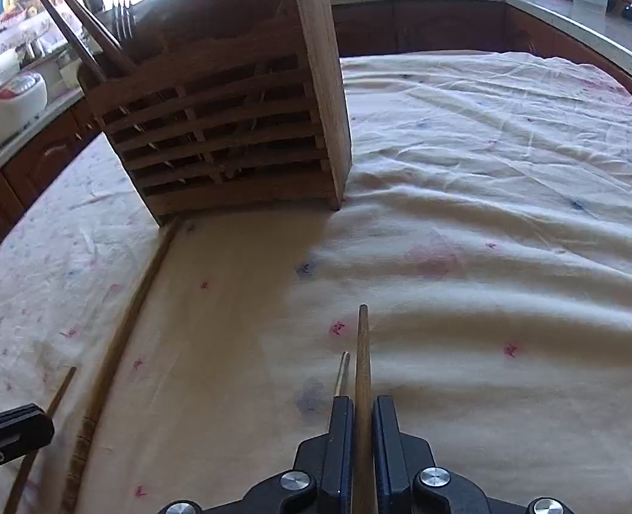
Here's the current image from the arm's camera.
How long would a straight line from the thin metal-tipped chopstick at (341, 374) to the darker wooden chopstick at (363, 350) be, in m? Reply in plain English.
Measured point to point, the thin metal-tipped chopstick at (341, 374) and the darker wooden chopstick at (363, 350) are 0.014 meters apart.

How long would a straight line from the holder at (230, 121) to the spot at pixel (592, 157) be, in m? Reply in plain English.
The Euclidean distance from the holder at (230, 121) to the spot at pixel (592, 157) measures 0.248 meters.

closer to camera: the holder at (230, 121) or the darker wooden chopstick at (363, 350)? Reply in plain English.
When the holder at (230, 121) and the darker wooden chopstick at (363, 350) are compared by distance to the camera, the closer is the darker wooden chopstick.

